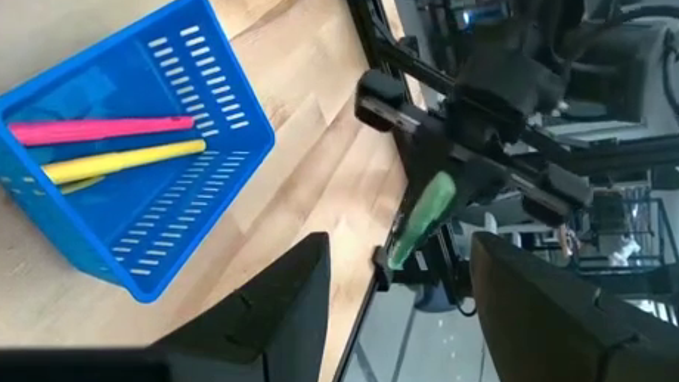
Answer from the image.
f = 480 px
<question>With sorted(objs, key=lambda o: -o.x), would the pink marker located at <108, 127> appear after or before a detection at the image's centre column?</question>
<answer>After.</answer>
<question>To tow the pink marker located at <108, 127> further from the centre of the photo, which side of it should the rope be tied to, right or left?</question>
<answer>Left.</answer>
